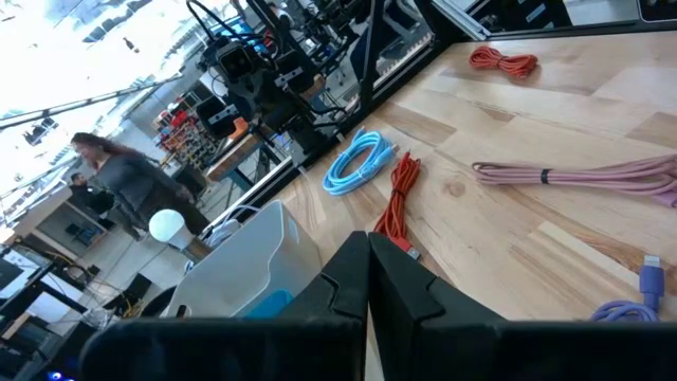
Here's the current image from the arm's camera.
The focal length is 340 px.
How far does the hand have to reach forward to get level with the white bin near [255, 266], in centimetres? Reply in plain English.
The approach-axis offset between the TCP and the white bin near [255, 266] is 33.1 cm.

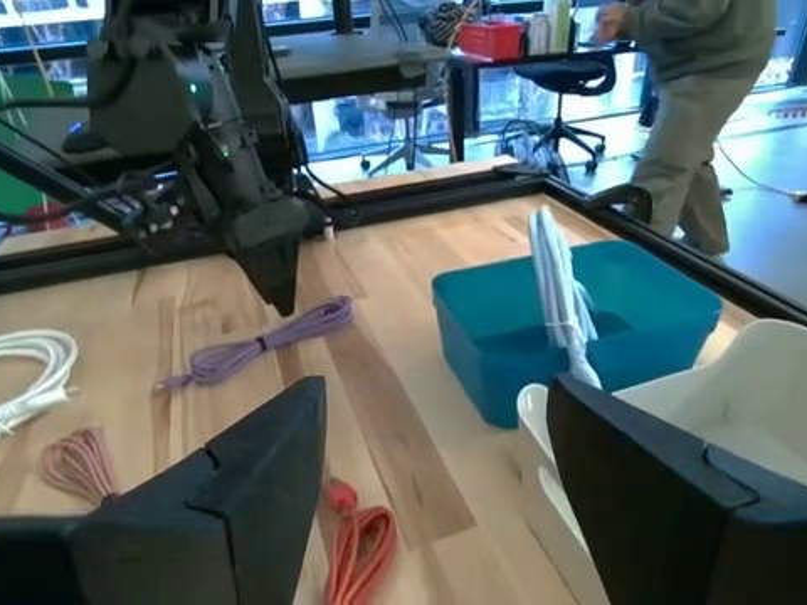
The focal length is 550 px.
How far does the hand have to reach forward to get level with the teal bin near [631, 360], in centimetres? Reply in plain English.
The approach-axis offset between the TCP and the teal bin near [631, 360] is 23.8 cm.

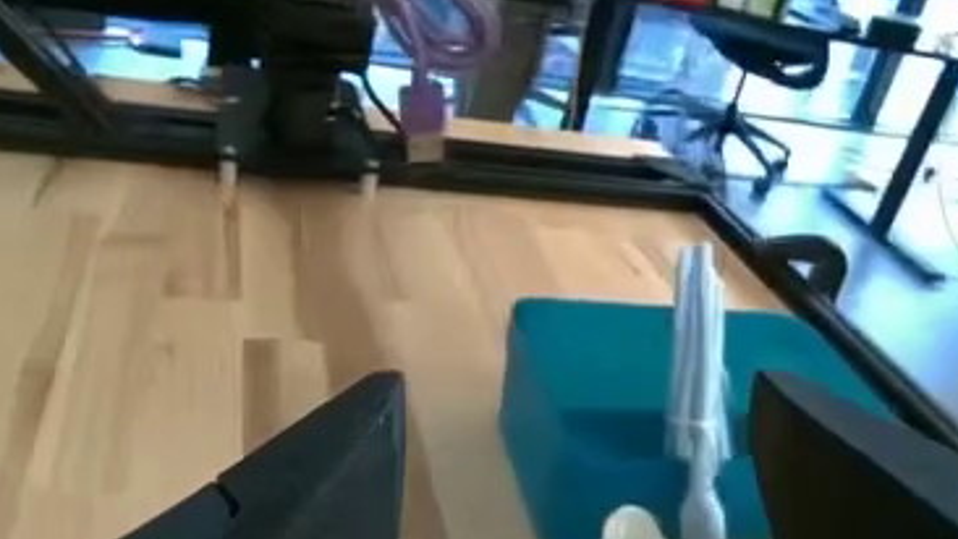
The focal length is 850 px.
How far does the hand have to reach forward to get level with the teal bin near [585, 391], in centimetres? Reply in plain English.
The approach-axis offset between the TCP and the teal bin near [585, 391] is 32.9 cm.

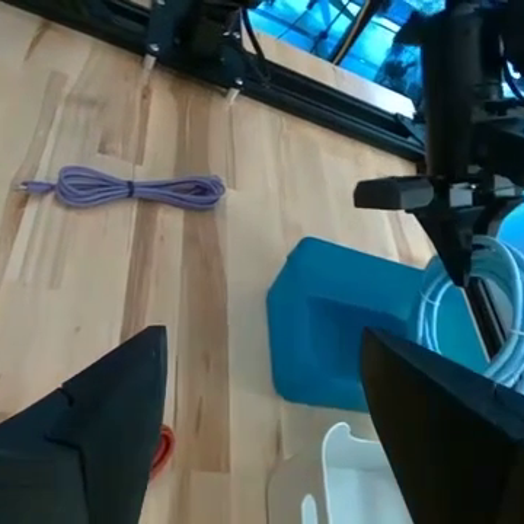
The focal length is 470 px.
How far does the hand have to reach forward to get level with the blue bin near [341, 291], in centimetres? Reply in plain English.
The approach-axis offset between the TCP and the blue bin near [341, 291] is 32.2 cm.

